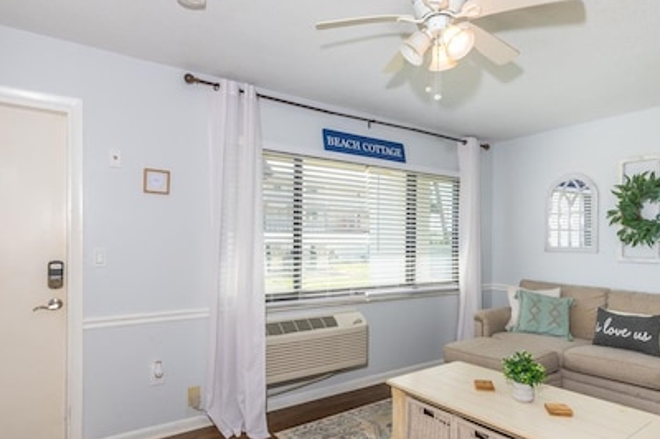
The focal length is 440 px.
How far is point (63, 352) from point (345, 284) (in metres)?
2.12

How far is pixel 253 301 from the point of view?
313 cm

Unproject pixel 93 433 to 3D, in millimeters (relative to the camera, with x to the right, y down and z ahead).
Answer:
(-1474, 1343, 2719)

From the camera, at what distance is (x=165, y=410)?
2.96 metres

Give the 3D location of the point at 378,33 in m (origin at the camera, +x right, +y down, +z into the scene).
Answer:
(0.28, -1.04, 2.55)

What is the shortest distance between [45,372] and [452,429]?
2420mm

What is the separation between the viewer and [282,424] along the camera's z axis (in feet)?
10.2

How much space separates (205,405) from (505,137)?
13.0 feet

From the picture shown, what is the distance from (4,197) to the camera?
260 centimetres

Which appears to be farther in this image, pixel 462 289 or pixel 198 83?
pixel 462 289

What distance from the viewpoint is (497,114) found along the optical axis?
3.97 meters

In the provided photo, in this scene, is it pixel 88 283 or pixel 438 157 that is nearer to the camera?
pixel 88 283

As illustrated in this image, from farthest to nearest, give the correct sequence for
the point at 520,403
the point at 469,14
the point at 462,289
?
the point at 462,289, the point at 520,403, the point at 469,14

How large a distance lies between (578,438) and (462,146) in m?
3.35

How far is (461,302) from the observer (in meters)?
4.48

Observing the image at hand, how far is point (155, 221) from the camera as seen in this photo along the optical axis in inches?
118

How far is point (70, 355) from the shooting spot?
2.69 metres

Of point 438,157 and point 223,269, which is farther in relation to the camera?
point 438,157

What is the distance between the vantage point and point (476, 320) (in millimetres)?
3974

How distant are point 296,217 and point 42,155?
173cm

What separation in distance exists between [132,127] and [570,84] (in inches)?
121

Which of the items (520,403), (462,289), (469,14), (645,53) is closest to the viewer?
(469,14)

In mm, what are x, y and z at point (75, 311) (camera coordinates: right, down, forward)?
(-1546, 567, 2706)
